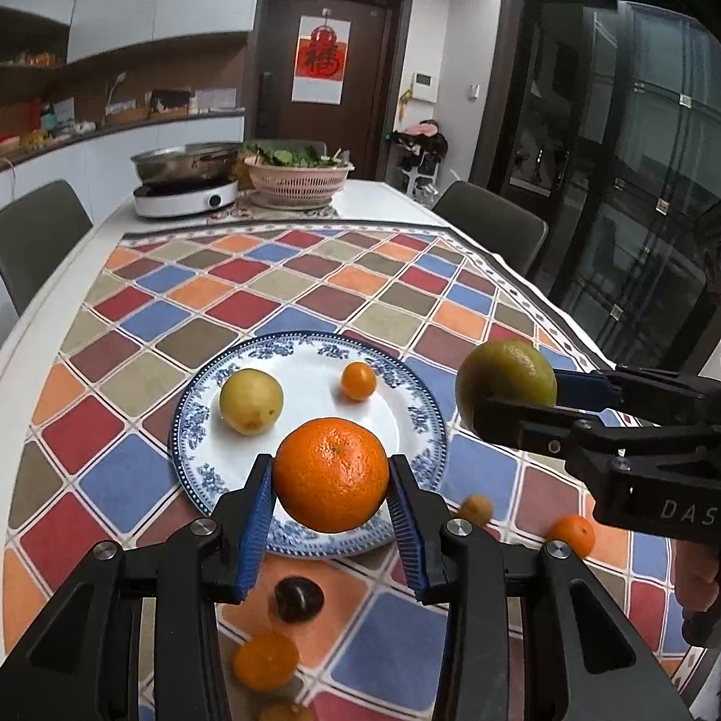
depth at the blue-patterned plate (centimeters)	28
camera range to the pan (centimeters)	54
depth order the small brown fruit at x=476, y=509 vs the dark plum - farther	small brown fruit
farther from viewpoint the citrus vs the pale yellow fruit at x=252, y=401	pale yellow fruit
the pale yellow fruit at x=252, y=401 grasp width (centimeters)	5
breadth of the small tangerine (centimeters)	3
